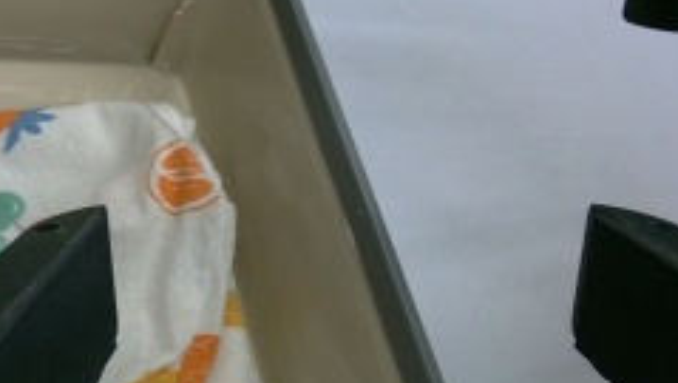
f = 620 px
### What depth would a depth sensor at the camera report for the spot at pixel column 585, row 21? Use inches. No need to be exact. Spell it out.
twenty inches

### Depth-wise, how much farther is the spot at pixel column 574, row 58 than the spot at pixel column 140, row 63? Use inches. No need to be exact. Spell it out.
eight inches

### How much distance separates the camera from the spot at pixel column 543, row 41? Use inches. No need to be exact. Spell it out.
eighteen inches

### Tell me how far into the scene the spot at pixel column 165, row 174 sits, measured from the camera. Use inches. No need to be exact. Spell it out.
eight inches

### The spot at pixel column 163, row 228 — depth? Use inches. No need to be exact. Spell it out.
eight inches

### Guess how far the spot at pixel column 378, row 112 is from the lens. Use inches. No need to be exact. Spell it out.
thirteen inches

